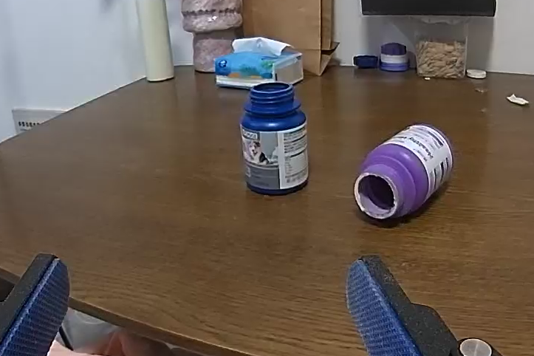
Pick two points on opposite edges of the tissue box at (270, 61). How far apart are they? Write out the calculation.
Actual size ≈ 16.0 cm
Edges: (214, 65), (301, 59)
Apparent size = √((301 − 214)² + (65 − 59)²) = 87 px
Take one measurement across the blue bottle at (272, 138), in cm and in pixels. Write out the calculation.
Actual size ≈ 6.0 cm
Edges: (242, 139), (306, 137)
Apparent size = √((306 − 242)² + (139 − 137)²) = 64 px
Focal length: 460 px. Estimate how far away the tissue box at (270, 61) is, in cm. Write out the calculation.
Distance from the camera = focal length × actual size / apparent size = 460 × 16.0 / 87 = 84.6 cm
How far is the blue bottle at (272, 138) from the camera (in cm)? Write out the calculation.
Distance from the camera = focal length × actual size / apparent size = 460 × 6.0 / 64 = 43.1 cm
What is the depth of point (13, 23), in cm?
142.0
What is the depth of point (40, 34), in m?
1.373
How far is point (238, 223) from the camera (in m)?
0.391
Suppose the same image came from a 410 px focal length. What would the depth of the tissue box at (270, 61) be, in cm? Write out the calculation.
Distance from the camera = focal length × actual size / apparent size = 410 × 16.0 / 87 = 75.4 cm
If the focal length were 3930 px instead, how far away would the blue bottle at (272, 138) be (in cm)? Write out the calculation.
Distance from the camera = focal length × actual size / apparent size = 3930 × 6.0 / 64 = 368.4 cm
